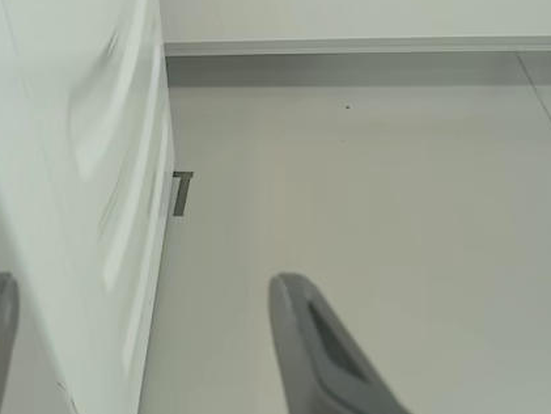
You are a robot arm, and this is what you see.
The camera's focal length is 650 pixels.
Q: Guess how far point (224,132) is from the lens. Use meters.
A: 0.907 m
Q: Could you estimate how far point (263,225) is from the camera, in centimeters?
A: 77.1 cm
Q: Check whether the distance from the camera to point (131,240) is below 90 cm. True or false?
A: true
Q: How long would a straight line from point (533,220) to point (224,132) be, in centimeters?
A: 38.6 cm
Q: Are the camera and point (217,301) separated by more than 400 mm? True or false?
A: true
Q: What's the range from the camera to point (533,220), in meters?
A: 0.794 m
